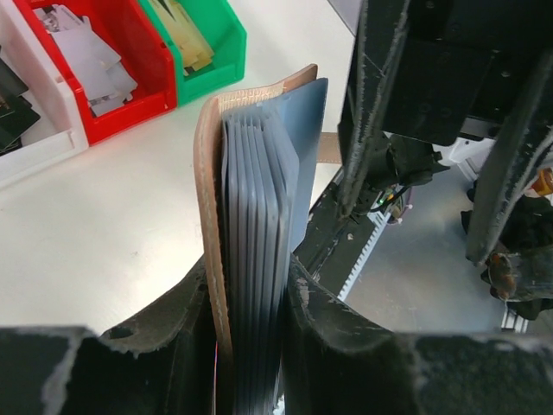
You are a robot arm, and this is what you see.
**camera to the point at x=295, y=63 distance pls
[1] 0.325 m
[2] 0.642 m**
2

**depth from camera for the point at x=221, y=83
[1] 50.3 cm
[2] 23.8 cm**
1

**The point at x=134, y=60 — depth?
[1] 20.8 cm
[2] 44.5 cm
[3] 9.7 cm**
2

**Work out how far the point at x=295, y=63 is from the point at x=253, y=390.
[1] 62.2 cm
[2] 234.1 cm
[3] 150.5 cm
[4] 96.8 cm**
1

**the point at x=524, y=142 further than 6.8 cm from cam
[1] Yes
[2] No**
1

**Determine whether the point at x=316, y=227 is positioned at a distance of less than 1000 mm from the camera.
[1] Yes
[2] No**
1

